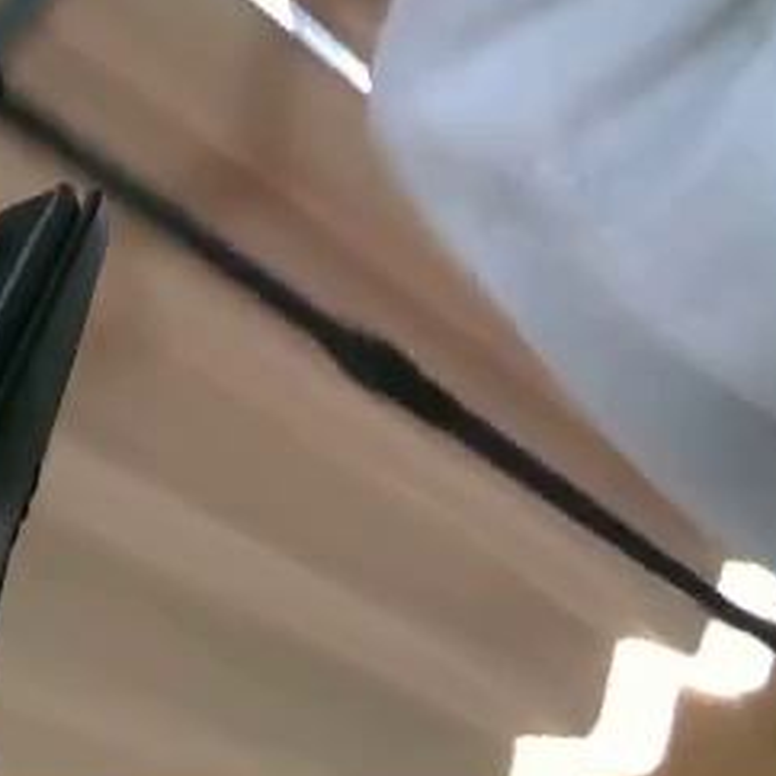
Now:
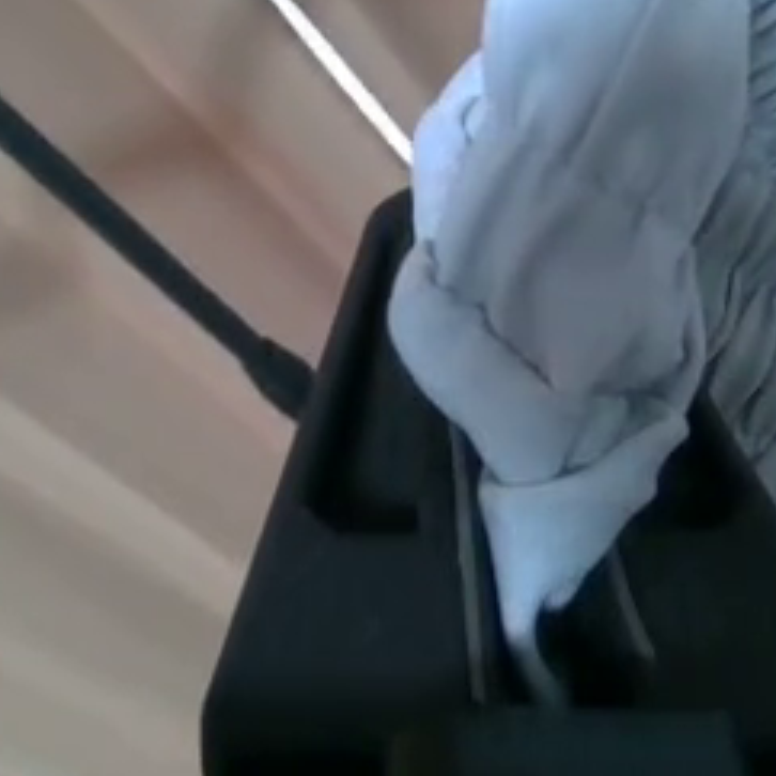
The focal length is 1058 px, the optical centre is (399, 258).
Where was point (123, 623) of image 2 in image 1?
[253, 677]
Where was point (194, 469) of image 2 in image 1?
[295, 505]
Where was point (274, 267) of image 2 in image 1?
[337, 289]
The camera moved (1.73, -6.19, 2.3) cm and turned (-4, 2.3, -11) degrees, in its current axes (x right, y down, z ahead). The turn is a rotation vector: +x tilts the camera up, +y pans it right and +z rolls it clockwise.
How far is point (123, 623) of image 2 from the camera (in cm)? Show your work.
Same point in image 1: (253, 677)
Lens distortion: small
Without the rotation = (253, 677) rotated by (4, -2.3, 11) degrees = (144, 558)
Shift in y = 558 - 623 = -65 px
Pixels from centre = 558 - 258 = 300 px
Depth = (focal length · move down - pixels from centre · move ahead) / shift = (1058 · (-6.19) - 300 · 2.3) / (-65) = (-6549.02 - 690) / (-65) = -7239.02 / (-65) = 111.4 cm
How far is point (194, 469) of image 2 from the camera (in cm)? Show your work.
Same point in image 1: (295, 505)
Lens distortion: small
Without the rotation = (295, 505) rotated by (4, -2.3, 11) degrees = (216, 402)
Shift in y = 402 - 469 = -67 px
Pixels from centre = 402 - 258 = 144 px
Depth = (focal length · move down - pixels from centre · move ahead) / shift = (1058 · (-6.19) - 144 · 2.3) / (-67) = (-6549.02 - 331.2) / (-67) = -6880.22 / (-67) = 102.7 cm
